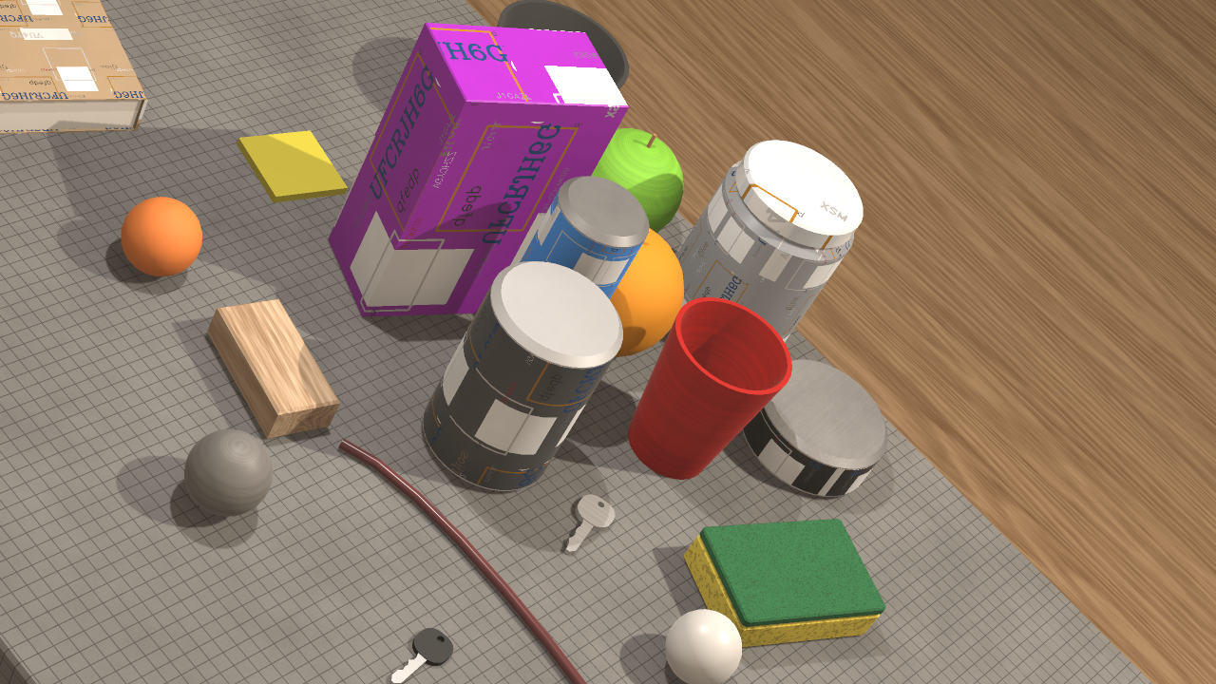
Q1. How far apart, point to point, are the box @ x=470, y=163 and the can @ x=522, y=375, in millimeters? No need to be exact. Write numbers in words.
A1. one hundred twenty-four millimetres

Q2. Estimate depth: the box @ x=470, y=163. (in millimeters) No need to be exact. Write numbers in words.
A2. one thousand forty-five millimetres

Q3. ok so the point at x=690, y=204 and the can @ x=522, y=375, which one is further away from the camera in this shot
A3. the point at x=690, y=204

